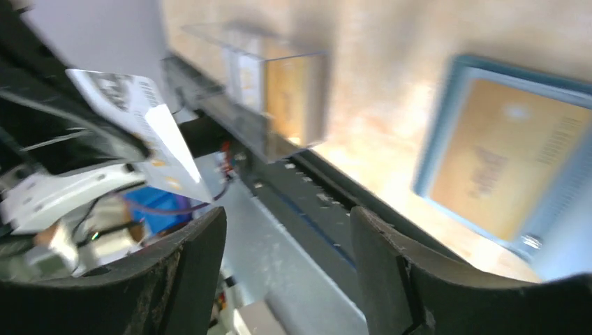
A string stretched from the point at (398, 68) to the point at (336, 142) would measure 9.8 cm.
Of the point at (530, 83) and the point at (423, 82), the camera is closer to the point at (530, 83).
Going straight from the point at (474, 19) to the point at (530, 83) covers 4.7 cm.
